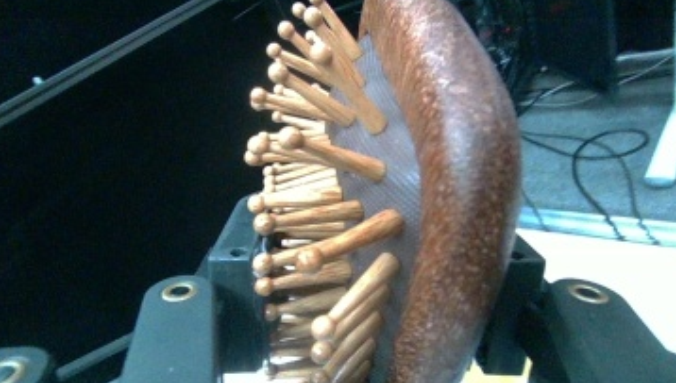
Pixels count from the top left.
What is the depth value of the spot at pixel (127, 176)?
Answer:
about 44.6 in
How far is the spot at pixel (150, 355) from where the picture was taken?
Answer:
about 2.3 in
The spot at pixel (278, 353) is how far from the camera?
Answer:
about 3.4 in
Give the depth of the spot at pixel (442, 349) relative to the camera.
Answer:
about 2.5 in
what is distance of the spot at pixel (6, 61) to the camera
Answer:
about 35.8 in
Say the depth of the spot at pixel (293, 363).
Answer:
about 3.4 in
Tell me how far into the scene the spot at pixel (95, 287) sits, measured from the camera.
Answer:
about 43.1 in
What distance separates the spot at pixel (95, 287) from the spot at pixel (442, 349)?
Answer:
about 49.9 in
